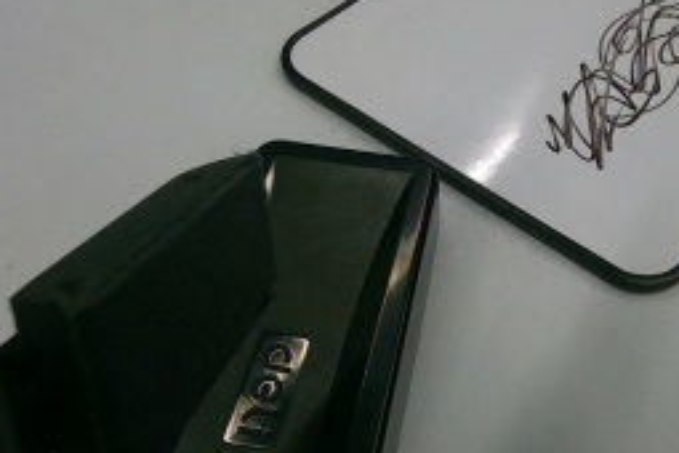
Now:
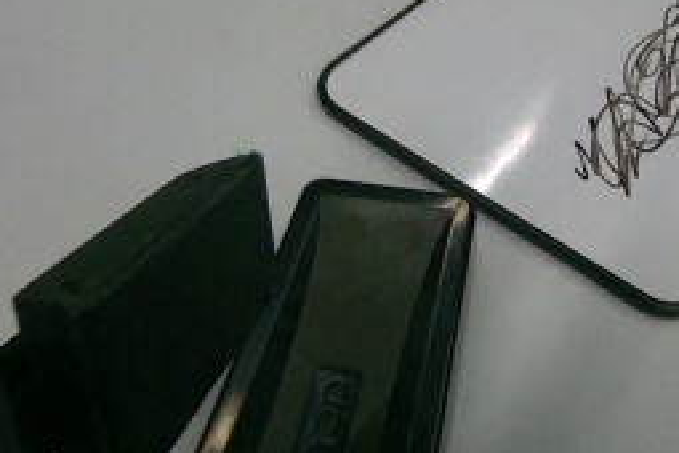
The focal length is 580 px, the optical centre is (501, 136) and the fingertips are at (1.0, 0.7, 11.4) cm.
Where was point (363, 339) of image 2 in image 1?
[312, 303]
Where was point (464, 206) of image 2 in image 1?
[425, 171]
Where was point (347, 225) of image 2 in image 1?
[301, 186]
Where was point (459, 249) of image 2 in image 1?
[419, 214]
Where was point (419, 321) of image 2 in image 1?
[372, 285]
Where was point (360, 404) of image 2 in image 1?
[305, 370]
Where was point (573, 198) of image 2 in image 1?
[544, 171]
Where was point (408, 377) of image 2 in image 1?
[358, 342]
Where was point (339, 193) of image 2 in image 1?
[294, 155]
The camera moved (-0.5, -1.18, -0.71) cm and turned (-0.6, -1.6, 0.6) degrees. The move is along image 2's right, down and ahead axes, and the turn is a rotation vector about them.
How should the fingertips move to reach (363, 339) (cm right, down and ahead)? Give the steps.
Same point in image 1: (312, 303)
Lens distortion: small
Corrected for the turn = (312, 303) rotated by (0.6, 1.6, -0.6) degrees = (332, 297)
Disparity in y = 297 - 339 = -42 px
Pixels from centre = 297 - 136 = 161 px
Depth = (focal length · move down - pixels from centre · move ahead) / disparity = (580 · (-1.18) - 161 · (-0.71)) / (-42) = (-684.4 - (-114.31)) / (-42) = -570.09 / (-42) = 13.6 cm
Right of the camera = (x - centre x) · depth / focal length = (363 - 501) · 13.6 / 580 = -3.2 cm
Down from the camera = (y - centre y) · depth / focal length = (339 - 136) · 13.6 / 580 = 4.8 cm
Offset = (right, down, depth) - fingertips = (-3.2, 4.8, 13.6) - (1.0, 0.7, 11.4) = (-4.2, 4.1, 2.2) cm
Is that point where the fingertips would close? no
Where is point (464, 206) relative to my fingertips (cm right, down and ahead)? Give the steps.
Same point in image 1: (425, 171)
Lens distortion: small
Corrected for the turn = (425, 171) rotated by (0.6, 1.6, -0.6) degrees = (442, 166)
Disparity in y = 166 - 206 = -40 px
Pixels from centre = 166 - 136 = 30 px
Depth = (focal length · move down - pixels from centre · move ahead) / disparity = (580 · (-1.18) - 30 · (-0.71)) / (-40) = (-684.4 - (-21.3)) / (-40) = -663.1 / (-40) = 16.6 cm
Right of the camera = (x - centre x) · depth / focal length = (464 - 501) · 16.6 / 580 = -1.1 cm
Down from the camera = (y - centre y) · depth / focal length = (206 - 136) · 16.6 / 580 = 2.0 cm
Offset = (right, down, depth) - fingertips = (-1.1, 2.0, 16.6) - (1.0, 0.7, 11.4) = (-2.1, 1.3, 5.2) cm
Is that point where the fingertips would close? no
